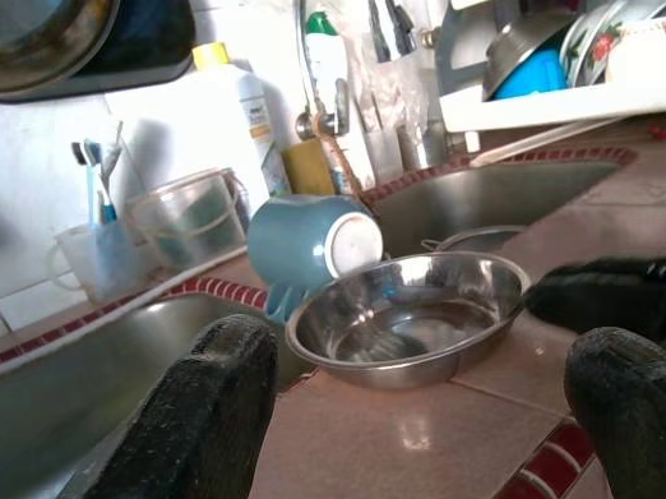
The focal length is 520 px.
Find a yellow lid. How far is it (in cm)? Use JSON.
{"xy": [212, 54], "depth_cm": 58.5}
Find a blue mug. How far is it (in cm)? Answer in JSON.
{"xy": [309, 241], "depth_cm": 38.4}
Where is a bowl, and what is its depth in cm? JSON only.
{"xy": [402, 324], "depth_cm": 34.3}
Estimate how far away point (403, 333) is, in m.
0.33
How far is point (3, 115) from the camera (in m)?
0.52
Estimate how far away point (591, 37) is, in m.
0.74
